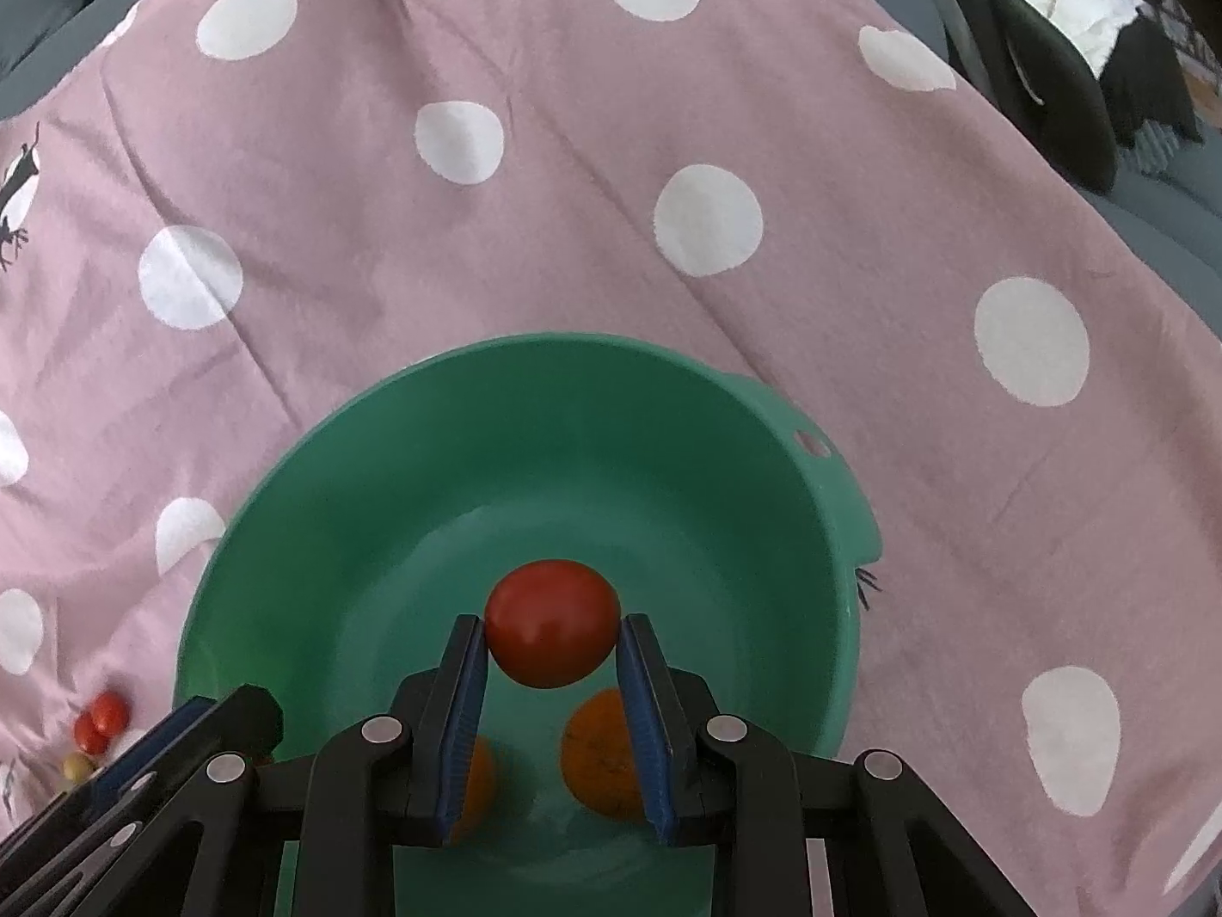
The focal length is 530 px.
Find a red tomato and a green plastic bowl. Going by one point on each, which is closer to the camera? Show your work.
Red tomato: pixel (552, 616), depth ≈ 11.1 cm
Green plastic bowl: pixel (633, 460), depth ≈ 19.4 cm
Depths: 11.1 < 19.4
Answer: red tomato
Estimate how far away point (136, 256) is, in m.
0.216
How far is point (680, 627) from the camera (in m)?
0.176
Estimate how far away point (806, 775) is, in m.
0.068
